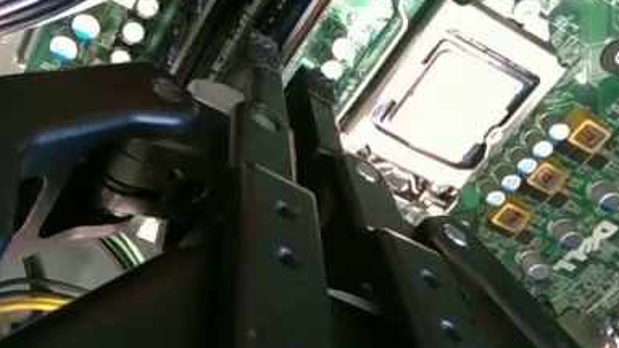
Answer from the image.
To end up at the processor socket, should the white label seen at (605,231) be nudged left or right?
Left
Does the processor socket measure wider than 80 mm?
No
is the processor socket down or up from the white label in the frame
Up
